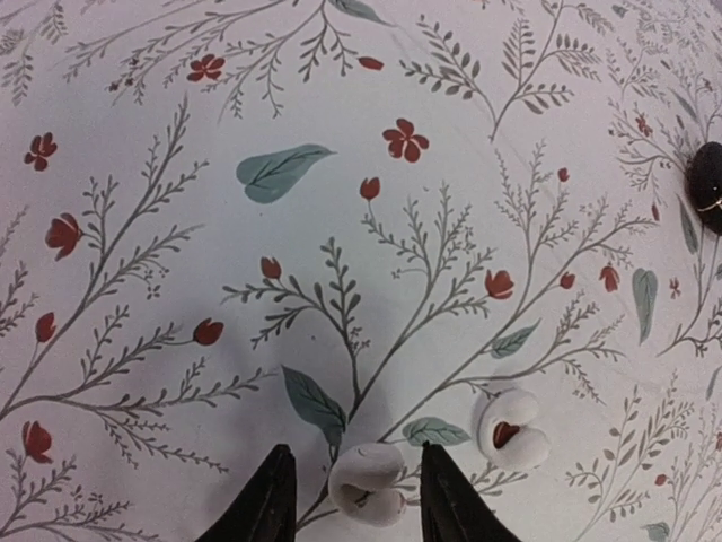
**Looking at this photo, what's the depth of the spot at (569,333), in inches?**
roughly 5.0 inches

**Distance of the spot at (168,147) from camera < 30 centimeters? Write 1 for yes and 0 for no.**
1

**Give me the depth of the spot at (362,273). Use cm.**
roughly 12.1 centimeters

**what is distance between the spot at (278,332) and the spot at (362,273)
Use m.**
roughly 0.032 meters

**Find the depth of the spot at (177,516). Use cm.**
roughly 9.7 centimeters

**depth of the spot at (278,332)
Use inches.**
roughly 4.5 inches

